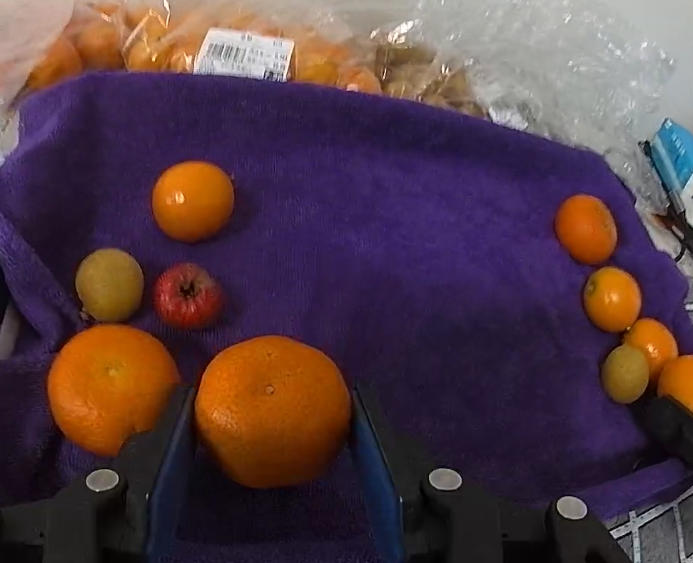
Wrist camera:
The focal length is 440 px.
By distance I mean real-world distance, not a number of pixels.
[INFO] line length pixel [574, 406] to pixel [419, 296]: 9.0 centimetres
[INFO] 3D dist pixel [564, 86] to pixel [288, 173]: 26.7 centimetres
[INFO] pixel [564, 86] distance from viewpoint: 31.4 centimetres
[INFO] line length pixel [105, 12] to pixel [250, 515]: 30.7 centimetres
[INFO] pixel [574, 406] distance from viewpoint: 17.5 centimetres
